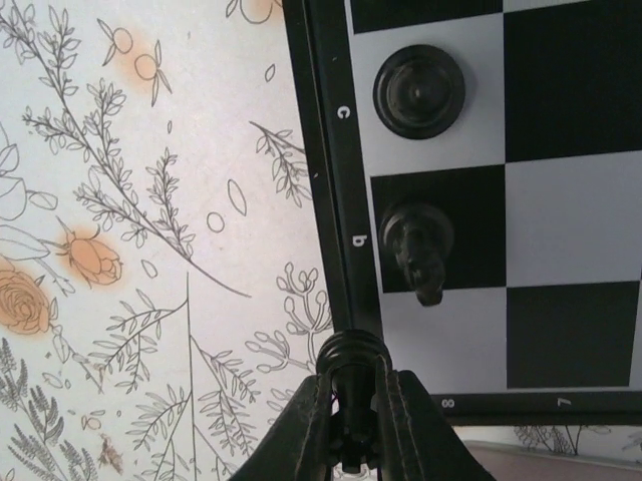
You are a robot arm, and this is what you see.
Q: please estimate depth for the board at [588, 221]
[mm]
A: The distance between the lens and the board at [588, 221] is 97 millimetres.
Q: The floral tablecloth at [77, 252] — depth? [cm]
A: The depth of the floral tablecloth at [77, 252] is 15.1 centimetres.
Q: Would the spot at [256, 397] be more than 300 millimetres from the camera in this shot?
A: No
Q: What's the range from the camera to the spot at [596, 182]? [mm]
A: From the lens, the spot at [596, 182] is about 93 millimetres away.
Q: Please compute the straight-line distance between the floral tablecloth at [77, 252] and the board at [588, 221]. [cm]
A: The distance separating the floral tablecloth at [77, 252] and the board at [588, 221] is roughly 15.5 centimetres.
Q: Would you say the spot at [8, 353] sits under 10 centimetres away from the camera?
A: No
